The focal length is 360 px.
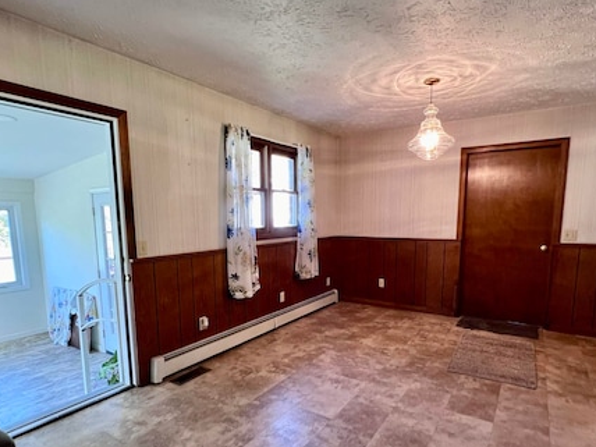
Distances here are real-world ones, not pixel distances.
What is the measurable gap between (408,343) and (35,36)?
12.0ft

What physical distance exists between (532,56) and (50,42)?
3.10 m

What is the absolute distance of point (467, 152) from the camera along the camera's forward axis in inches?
169

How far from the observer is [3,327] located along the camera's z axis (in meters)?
5.00

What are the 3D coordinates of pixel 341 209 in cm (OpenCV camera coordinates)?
(64, -16, 528)

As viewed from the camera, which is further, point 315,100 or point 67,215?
point 67,215

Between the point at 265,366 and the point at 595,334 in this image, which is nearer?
the point at 265,366

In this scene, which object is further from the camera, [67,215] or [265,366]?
[67,215]

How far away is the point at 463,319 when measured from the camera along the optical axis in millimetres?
4215

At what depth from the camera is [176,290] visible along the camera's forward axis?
297 centimetres

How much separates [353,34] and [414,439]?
2418 millimetres

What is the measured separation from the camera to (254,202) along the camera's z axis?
3.78 metres

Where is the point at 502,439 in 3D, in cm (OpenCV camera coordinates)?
(116, 124, 192)

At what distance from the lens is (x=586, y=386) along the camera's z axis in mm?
2512

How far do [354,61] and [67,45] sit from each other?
1.85m

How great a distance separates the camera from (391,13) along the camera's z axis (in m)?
2.11

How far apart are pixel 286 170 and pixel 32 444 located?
11.2ft

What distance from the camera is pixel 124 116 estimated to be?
105 inches

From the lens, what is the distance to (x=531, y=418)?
212 centimetres

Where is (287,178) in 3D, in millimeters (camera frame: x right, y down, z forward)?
(-121, -501, 4477)

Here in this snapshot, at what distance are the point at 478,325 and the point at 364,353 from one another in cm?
164

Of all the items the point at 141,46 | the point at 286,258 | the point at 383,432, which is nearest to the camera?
the point at 383,432

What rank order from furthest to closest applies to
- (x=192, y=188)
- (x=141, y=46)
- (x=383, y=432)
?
(x=192, y=188), (x=141, y=46), (x=383, y=432)
